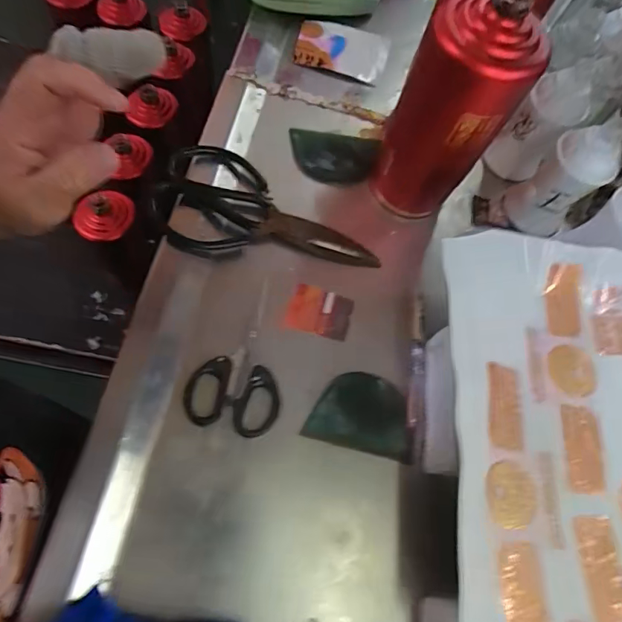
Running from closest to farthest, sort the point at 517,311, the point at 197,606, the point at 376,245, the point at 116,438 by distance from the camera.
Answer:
the point at 197,606 < the point at 116,438 < the point at 517,311 < the point at 376,245

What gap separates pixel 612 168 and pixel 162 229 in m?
0.371

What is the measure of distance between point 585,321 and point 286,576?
296 mm

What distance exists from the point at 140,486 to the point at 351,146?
1.138 ft

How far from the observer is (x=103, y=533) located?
0.303 metres

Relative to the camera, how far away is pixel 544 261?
376 millimetres

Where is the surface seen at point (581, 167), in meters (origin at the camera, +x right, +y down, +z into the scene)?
(0.220, -0.116, 0.377)

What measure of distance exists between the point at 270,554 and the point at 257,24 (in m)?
0.536

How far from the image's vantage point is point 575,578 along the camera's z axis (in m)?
0.288

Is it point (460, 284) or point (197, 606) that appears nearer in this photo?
point (197, 606)

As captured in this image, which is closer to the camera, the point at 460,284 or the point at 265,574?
the point at 265,574

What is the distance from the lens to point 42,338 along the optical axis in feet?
2.353

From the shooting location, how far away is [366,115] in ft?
1.579

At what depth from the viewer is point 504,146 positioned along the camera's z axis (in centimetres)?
46.0

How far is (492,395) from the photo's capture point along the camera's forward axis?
1.083 feet

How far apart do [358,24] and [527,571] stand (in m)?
0.544

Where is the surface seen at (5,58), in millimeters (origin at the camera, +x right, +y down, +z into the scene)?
(-585, -483, 889)

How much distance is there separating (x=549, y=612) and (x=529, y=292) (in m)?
0.217

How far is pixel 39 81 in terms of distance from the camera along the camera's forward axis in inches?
9.08

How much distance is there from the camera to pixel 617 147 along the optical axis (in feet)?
1.219

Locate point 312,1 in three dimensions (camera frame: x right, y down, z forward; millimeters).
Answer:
(2, -326, 489)

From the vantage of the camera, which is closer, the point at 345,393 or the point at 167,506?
the point at 167,506

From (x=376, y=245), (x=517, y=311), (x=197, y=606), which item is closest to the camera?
(x=197, y=606)
